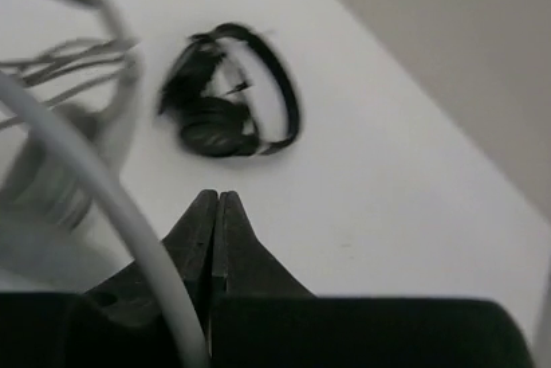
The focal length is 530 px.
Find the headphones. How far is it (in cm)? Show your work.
Location: (219, 128)
Edges: (188, 46), (271, 153)
Size in the image = √((271 - 188)² + (153 - 46)²) = 135 px
True size ≈ 13.8 cm
Distance = focal length × true size / size in the image = 530 × 13.8 / 135 = 54.2 cm
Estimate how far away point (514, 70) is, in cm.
66.5
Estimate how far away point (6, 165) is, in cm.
45.4
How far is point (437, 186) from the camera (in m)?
0.70
